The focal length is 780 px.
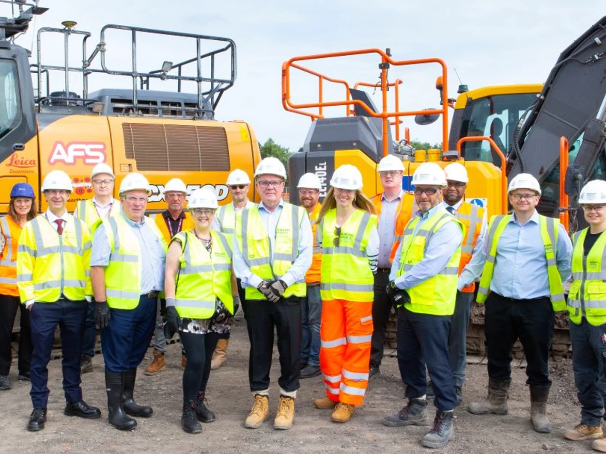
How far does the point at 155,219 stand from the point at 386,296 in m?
2.45

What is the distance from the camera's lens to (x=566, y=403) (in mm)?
6766

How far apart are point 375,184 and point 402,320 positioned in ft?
9.31

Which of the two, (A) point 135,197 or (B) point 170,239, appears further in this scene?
(B) point 170,239

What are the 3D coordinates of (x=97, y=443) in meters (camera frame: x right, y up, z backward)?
(-1.46, -1.55, -5.45)

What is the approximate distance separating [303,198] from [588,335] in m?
2.47

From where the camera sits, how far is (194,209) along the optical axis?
18.9 ft

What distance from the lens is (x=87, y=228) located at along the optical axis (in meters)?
6.02

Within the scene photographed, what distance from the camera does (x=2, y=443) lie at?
5.44m

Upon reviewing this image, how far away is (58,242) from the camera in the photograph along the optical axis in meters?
5.83

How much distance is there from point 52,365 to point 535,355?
4.70 metres

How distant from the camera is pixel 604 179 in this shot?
377 inches

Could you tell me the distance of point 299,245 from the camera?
5.96m

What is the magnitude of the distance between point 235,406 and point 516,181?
289 centimetres

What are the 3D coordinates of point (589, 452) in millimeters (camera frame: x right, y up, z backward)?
(1988, -1577, -5618)

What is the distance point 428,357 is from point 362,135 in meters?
3.52

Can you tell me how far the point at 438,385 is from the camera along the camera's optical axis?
5.66 metres

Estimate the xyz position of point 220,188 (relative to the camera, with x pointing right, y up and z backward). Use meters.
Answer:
(-0.94, 0.44, -8.83)

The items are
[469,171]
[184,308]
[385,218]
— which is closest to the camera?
[184,308]

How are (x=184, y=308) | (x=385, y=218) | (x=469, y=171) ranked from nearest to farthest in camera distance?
(x=184, y=308) < (x=385, y=218) < (x=469, y=171)

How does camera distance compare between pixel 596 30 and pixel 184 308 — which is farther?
pixel 596 30

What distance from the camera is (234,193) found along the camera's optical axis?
6.90m

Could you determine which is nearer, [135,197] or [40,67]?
[135,197]
